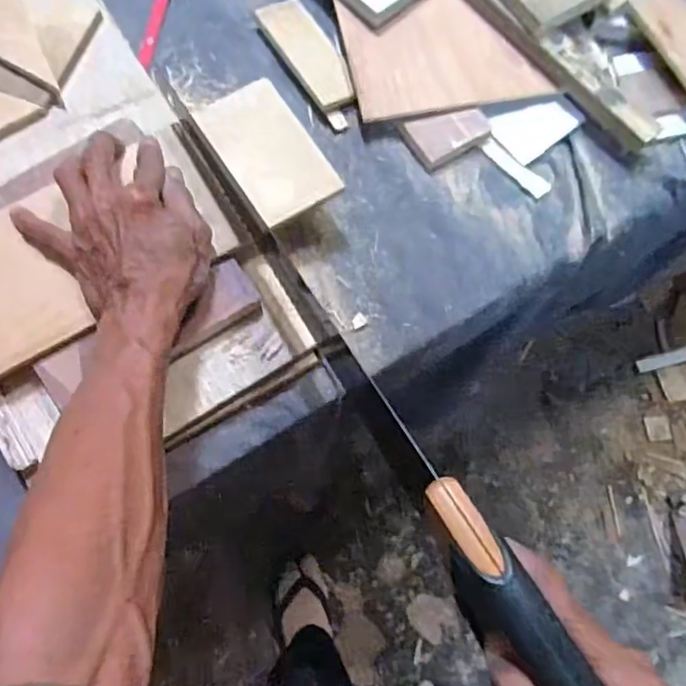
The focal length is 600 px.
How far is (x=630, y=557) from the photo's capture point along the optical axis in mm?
1196

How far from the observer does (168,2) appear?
56.2 centimetres

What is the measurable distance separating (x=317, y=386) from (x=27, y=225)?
24.3 centimetres

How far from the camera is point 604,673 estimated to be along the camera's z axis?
0.282 metres

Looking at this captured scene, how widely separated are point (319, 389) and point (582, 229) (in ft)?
0.841

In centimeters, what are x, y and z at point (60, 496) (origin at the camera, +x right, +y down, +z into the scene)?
(-12.7, 6.9, 26.0)

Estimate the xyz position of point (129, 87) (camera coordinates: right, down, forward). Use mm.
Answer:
(-181, -215, 508)

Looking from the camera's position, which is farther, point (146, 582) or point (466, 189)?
point (466, 189)

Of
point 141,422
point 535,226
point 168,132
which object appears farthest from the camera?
point 535,226

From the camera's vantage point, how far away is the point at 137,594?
0.852ft

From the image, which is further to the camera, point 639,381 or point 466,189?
point 639,381

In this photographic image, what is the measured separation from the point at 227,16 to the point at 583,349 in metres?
0.998

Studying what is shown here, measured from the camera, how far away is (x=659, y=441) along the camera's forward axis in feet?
4.117

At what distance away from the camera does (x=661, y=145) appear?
54.4 cm

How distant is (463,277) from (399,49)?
0.207 m

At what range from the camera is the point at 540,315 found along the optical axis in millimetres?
1276

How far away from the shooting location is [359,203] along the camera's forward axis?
1.697 ft

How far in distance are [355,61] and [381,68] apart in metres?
0.023

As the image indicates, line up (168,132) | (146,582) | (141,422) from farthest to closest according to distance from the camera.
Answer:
(168,132), (141,422), (146,582)

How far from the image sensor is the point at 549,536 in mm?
1209

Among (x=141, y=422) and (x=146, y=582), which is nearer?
(x=146, y=582)

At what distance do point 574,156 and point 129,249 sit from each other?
37.8 centimetres

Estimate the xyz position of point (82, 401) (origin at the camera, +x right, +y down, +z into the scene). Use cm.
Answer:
(-14.1, 3.2, 31.6)
